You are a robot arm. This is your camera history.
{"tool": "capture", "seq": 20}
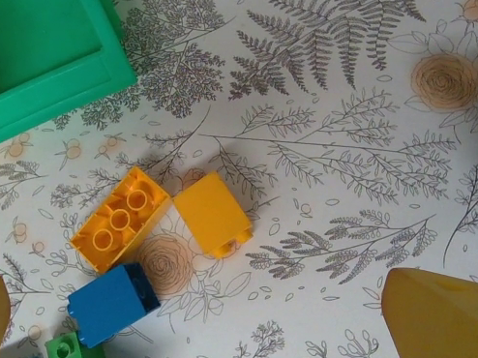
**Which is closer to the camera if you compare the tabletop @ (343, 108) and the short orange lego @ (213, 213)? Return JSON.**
{"estimate": "short orange lego"}

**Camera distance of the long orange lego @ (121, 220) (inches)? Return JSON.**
{"estimate_in": 10}

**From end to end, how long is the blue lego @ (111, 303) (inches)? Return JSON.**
{"estimate_in": 2}

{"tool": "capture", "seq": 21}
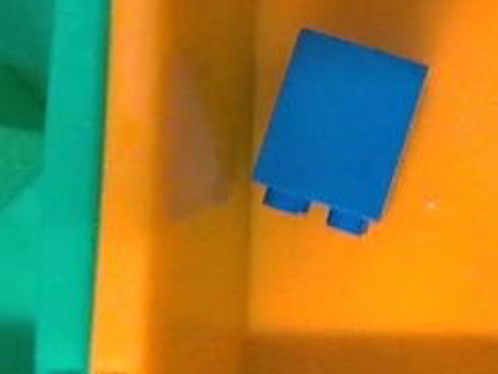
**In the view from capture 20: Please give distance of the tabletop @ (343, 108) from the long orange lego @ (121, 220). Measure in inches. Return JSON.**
{"estimate_in": 6}

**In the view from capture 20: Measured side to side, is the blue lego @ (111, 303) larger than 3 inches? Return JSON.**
{"estimate": false}

